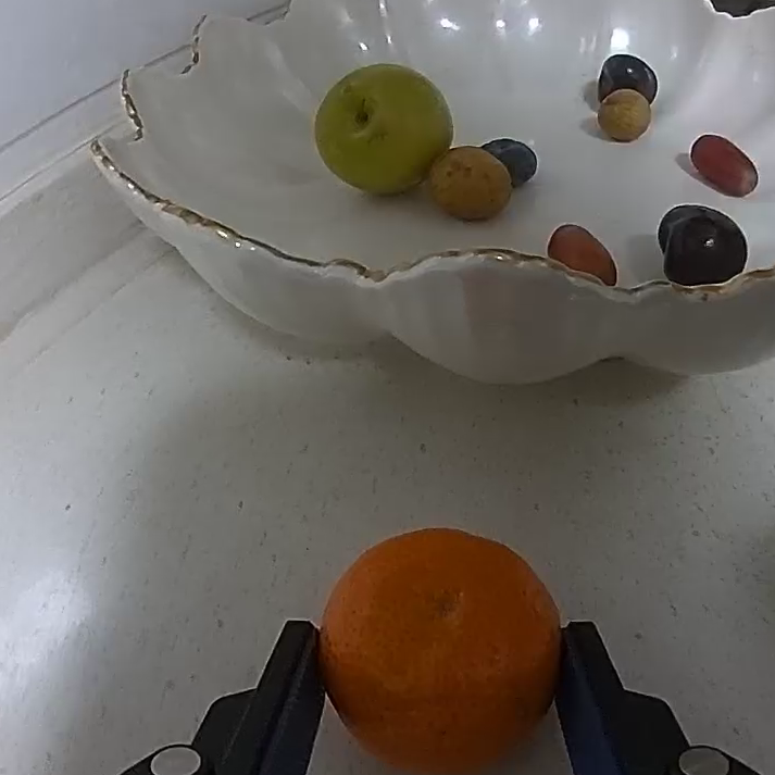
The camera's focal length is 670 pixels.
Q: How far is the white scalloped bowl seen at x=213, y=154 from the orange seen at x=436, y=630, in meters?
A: Roughly 0.187 m
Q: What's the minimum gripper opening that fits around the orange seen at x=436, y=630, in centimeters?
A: Roughly 4.0 cm
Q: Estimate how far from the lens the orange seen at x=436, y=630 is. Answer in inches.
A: Roughly 4.1 in
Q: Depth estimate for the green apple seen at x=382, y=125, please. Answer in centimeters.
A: Roughly 19.8 cm
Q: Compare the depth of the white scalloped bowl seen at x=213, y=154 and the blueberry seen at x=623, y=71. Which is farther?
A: The blueberry
